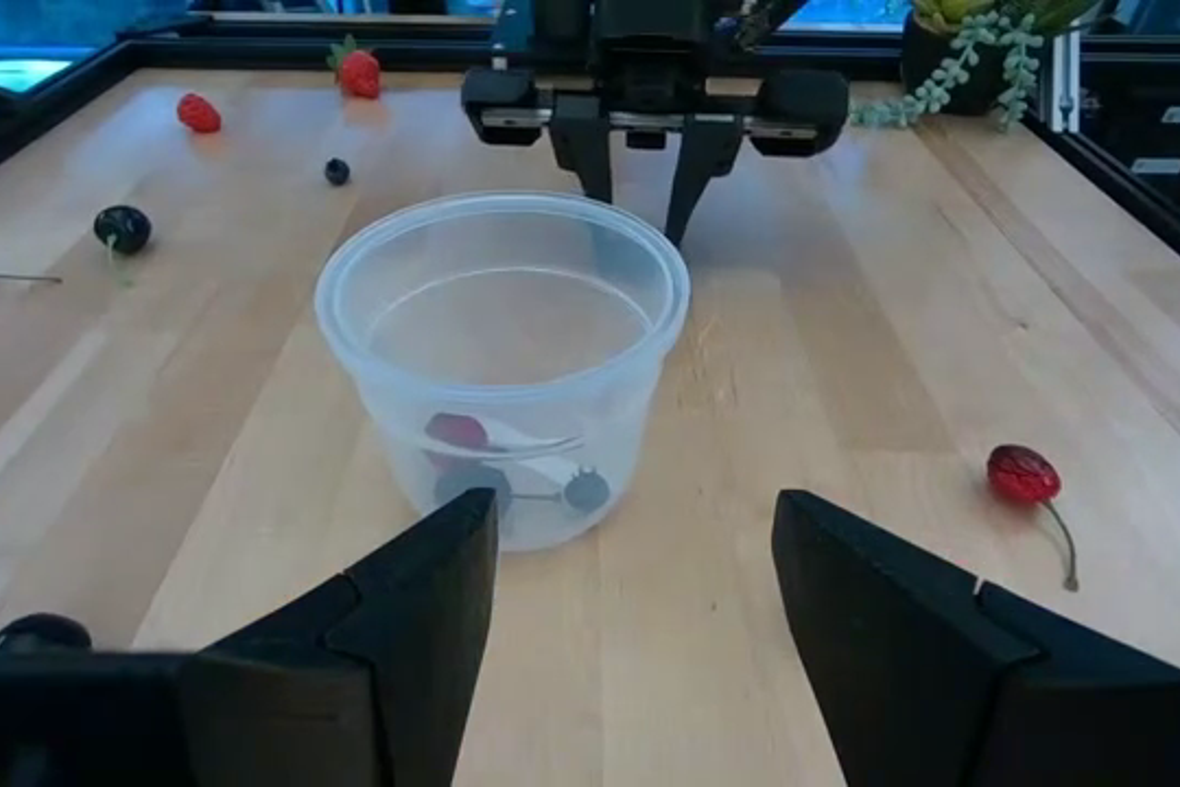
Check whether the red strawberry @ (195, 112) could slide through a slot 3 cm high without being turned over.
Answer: Yes.
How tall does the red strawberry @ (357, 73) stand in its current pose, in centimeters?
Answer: 2.5 cm.
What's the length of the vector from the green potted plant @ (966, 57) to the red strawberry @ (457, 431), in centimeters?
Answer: 50.4 cm.
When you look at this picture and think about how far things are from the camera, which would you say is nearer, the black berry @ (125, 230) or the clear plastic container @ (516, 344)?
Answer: The clear plastic container.
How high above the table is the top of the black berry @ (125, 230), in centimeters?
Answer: 1.7 cm.
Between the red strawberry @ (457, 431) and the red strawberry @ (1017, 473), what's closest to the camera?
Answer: The red strawberry @ (457, 431).
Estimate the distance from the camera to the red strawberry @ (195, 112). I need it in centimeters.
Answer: 47.9 cm.
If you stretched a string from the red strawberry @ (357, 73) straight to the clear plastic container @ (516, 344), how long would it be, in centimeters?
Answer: 37.5 cm.
